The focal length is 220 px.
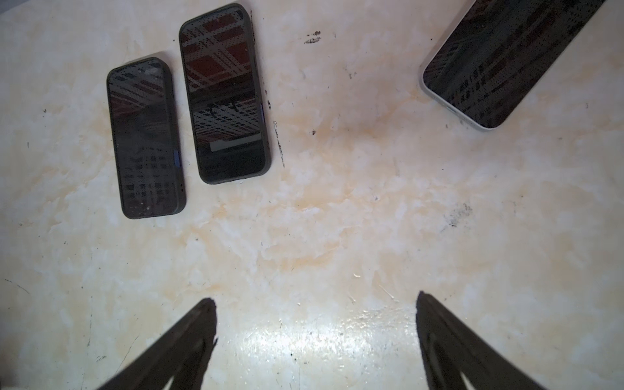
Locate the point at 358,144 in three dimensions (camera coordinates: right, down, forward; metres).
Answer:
(0.038, -0.038, 0.192)

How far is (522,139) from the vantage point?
0.168 metres

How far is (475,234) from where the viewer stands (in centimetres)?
17.4

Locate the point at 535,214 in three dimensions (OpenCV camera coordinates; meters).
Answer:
(0.167, 0.017, 0.166)

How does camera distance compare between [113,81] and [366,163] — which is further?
[113,81]

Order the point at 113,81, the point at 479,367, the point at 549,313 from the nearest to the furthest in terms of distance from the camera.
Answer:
the point at 479,367
the point at 549,313
the point at 113,81

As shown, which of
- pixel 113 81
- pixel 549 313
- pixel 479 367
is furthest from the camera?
pixel 113 81

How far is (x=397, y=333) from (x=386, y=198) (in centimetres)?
10.9

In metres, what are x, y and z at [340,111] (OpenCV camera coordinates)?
(0.022, -0.066, 0.194)

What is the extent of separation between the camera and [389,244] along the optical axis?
0.615ft

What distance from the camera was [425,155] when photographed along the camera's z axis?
7.14 inches

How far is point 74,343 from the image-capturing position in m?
0.261

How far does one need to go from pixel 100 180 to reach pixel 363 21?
320 millimetres

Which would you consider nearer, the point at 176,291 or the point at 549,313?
the point at 549,313

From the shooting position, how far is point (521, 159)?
6.61 inches

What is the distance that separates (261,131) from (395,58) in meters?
0.130

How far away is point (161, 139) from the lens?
221 millimetres

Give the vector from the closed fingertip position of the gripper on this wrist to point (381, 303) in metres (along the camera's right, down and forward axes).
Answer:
(0.058, 0.041, 0.095)

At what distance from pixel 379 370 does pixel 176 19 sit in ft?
1.225

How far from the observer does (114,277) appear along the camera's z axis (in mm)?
247

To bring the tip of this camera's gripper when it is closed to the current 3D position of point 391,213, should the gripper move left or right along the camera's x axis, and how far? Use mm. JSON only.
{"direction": "right", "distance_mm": 66}

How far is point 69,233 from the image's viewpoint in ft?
0.852

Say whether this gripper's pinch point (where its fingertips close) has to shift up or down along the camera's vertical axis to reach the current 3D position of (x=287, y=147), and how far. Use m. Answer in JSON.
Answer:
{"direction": "up", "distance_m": 0.088}

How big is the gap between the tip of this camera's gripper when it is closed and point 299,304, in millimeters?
121

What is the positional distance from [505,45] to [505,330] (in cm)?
20.5

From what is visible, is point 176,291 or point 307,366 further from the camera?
point 176,291

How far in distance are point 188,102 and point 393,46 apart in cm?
19.5
